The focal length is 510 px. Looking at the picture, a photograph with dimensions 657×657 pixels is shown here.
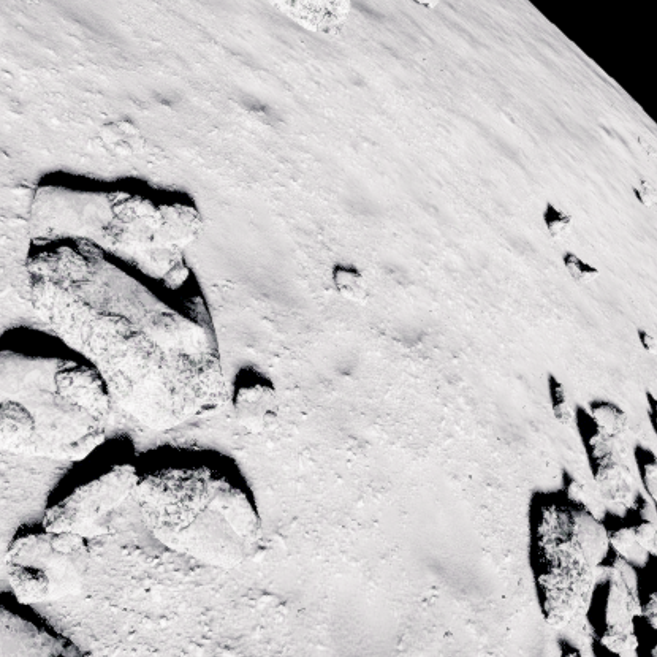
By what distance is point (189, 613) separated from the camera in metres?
4.02

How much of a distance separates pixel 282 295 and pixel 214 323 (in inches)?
42.0

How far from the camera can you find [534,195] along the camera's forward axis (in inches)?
469

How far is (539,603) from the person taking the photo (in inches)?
250

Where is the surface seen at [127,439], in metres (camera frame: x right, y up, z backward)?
(-1.77, -0.98, -4.41)

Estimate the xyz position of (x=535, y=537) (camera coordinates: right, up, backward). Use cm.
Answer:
(283, -287, -680)

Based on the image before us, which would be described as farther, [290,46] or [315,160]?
[290,46]

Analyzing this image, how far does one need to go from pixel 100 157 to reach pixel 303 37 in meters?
5.48

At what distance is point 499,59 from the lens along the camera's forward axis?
14.5 meters

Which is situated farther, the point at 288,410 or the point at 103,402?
the point at 288,410

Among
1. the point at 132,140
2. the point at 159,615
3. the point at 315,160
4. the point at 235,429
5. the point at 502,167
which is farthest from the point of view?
the point at 502,167

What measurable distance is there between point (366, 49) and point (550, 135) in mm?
6349

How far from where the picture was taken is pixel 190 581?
414 centimetres

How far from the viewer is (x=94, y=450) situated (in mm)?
4211

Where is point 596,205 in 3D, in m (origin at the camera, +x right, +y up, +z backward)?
(7.22, 3.30, -13.88)

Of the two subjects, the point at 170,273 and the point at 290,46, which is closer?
the point at 170,273

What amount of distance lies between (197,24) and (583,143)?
1215 centimetres

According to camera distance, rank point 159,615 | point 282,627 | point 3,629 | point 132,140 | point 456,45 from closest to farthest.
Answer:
point 3,629 < point 159,615 < point 282,627 < point 132,140 < point 456,45

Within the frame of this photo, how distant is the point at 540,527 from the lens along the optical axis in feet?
22.4

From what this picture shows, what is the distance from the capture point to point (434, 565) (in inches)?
223

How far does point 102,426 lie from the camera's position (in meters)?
4.18

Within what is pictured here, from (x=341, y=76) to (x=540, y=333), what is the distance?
19.6 ft

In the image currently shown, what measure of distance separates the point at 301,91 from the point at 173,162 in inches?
133
